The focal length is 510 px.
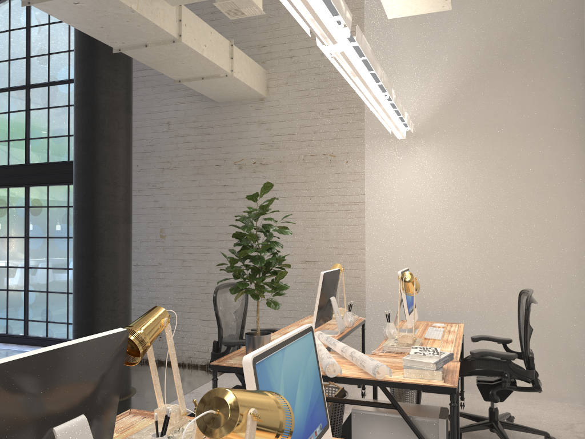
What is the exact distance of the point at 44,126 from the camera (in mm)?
7029

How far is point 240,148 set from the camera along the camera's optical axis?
564 cm

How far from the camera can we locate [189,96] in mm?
5875

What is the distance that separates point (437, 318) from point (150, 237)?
3382 millimetres

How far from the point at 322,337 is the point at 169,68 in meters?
2.77

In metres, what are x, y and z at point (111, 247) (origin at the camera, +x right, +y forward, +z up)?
(-1.65, 4.62, -0.18)

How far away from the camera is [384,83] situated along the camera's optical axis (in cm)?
322

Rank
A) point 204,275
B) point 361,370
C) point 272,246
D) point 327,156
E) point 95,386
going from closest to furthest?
point 95,386, point 361,370, point 272,246, point 327,156, point 204,275

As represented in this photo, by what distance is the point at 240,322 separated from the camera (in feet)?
14.2

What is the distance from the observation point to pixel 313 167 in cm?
535

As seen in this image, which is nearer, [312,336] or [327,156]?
[312,336]

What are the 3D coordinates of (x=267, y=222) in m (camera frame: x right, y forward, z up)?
(-0.27, 5.52, 0.06)

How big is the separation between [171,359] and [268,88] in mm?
4185

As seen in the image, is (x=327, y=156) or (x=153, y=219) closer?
(x=327, y=156)

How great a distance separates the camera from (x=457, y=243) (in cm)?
485

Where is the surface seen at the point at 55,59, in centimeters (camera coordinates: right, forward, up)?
(-327, 699, 231)

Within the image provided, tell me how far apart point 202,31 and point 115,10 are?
3.18ft

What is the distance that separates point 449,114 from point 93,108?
10.9 ft

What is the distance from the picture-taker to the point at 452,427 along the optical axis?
251cm

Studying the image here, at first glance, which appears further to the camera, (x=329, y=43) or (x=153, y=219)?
(x=153, y=219)

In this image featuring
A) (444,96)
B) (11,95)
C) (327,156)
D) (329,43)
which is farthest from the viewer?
(11,95)

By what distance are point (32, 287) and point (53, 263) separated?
49 cm

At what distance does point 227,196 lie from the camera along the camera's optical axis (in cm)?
569
